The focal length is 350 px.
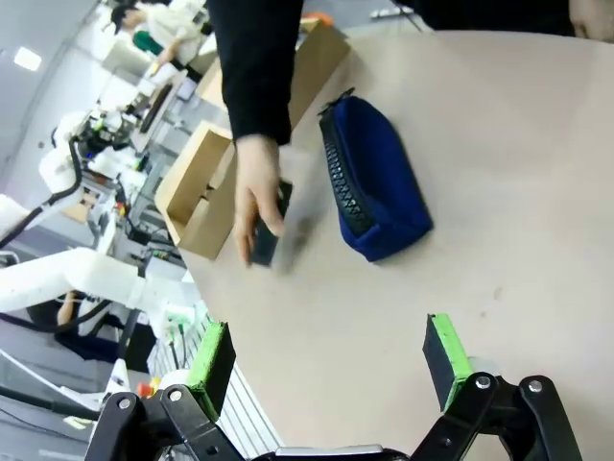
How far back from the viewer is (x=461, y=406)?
0.083m

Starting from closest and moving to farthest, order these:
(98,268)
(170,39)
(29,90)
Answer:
(98,268), (170,39), (29,90)

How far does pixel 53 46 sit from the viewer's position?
336.6 centimetres

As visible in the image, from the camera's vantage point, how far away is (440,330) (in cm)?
12.0

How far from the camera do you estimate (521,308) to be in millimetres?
253

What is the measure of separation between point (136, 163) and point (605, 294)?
2.650 metres

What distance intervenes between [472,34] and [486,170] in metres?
0.229

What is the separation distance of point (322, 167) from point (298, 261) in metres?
0.150

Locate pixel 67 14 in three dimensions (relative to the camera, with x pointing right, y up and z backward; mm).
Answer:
(-3158, 2923, -3140)

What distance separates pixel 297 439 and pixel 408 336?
0.189m

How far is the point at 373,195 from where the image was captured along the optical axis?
0.334 meters

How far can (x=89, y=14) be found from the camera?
393.7 cm

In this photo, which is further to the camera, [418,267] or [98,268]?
[98,268]

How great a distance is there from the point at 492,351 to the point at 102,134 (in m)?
1.011

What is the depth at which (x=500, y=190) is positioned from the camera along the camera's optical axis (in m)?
0.303

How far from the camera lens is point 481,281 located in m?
0.290

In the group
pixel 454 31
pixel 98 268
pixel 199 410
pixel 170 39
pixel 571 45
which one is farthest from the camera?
pixel 170 39

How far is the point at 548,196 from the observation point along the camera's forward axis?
0.263 m

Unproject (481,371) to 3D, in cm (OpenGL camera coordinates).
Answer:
(5.6, -4.3, -9.8)

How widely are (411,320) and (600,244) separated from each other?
0.194m

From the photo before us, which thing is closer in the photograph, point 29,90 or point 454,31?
point 454,31

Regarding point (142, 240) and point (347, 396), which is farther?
point (142, 240)

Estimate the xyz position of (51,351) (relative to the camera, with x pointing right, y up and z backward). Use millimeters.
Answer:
(-2832, -1269, -2992)
